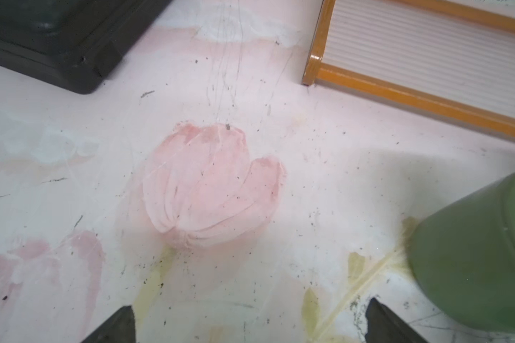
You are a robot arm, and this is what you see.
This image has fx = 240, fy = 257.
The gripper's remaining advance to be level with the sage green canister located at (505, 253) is 2.6 cm.
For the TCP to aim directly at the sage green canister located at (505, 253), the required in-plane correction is 12.1 cm right and 0.9 cm up.
